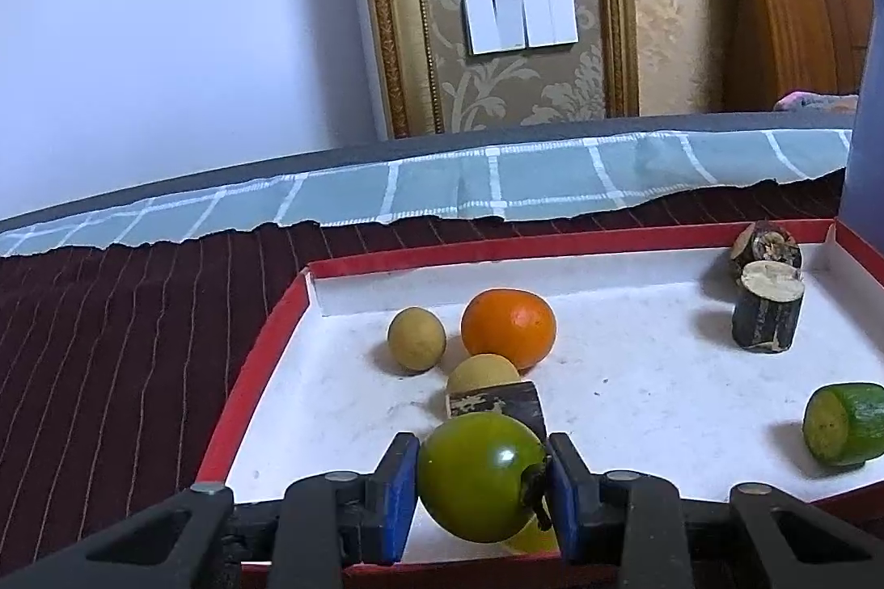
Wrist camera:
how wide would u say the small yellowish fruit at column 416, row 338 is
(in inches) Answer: ~1.1 inches
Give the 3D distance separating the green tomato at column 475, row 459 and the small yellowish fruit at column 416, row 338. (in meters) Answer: ~0.148 meters
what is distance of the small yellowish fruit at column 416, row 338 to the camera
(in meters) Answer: ~0.280 meters
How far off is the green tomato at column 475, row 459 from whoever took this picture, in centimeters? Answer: ~13.7 centimeters
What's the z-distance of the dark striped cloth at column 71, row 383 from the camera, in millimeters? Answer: ~308 millimeters
